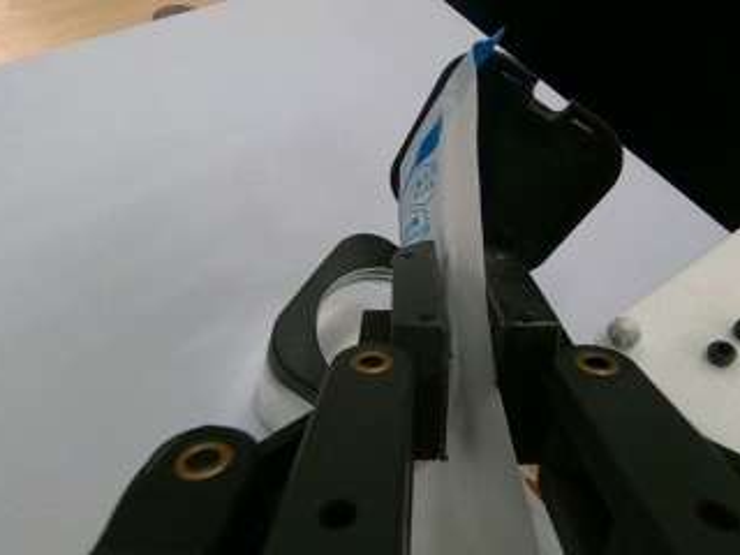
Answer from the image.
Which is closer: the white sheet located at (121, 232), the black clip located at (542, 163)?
The black clip

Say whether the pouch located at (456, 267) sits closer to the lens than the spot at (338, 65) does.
Yep

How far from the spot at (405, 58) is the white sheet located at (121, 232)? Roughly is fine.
11 in

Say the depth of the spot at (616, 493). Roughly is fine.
2 in

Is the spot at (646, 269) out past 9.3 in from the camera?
Yep

